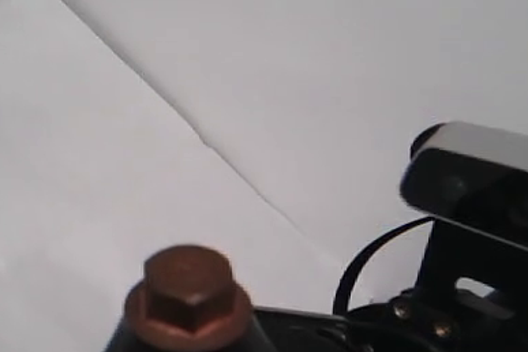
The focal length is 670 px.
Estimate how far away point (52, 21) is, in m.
0.758
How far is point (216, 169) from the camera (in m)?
0.750
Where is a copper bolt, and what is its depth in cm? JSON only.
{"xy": [187, 307], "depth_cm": 9.7}
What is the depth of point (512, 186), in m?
0.220
